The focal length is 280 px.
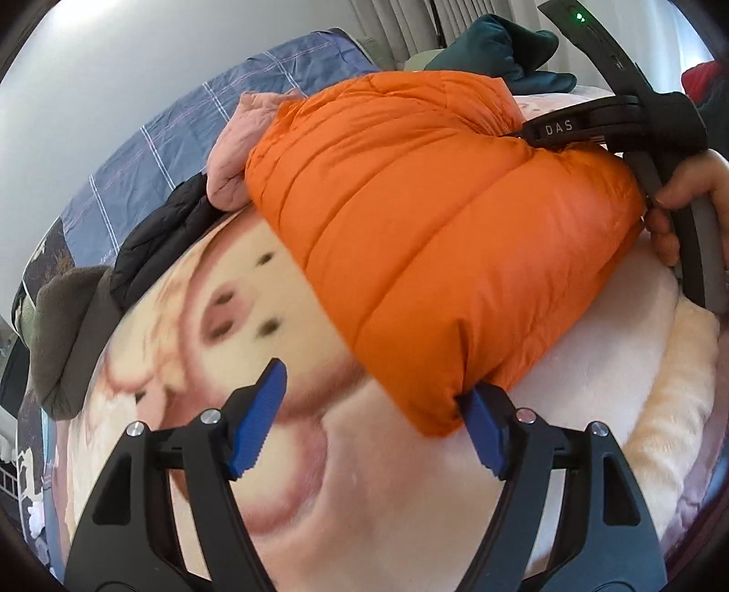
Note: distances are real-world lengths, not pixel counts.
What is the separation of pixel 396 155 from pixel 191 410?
0.214 meters

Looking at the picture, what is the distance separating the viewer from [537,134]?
12.1 centimetres

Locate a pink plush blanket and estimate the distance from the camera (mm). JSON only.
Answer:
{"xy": [228, 296], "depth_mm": 229}

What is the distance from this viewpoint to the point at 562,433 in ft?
0.203

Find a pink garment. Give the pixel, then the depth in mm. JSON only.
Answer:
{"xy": [242, 150], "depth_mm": 334}

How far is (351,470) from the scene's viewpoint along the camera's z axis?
10.5cm

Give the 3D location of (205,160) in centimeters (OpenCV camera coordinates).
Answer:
(-57.7, -47.2, 82.6)

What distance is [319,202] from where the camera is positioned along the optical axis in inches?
5.94

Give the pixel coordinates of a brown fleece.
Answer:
(64, 328)

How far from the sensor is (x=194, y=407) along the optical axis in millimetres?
157

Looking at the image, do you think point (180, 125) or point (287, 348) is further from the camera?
point (180, 125)

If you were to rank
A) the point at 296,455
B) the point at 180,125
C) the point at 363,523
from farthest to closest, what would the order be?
the point at 180,125 → the point at 296,455 → the point at 363,523

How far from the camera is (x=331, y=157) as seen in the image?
0.163m

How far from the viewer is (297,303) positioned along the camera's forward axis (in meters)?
0.194

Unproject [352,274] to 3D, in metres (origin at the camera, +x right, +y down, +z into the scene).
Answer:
(-0.005, -0.006, 0.120)

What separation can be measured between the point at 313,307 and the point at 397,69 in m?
1.487

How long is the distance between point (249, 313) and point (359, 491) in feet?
0.504

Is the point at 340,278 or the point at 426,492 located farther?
the point at 340,278

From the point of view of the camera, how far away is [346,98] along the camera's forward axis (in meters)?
0.205

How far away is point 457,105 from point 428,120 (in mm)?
50
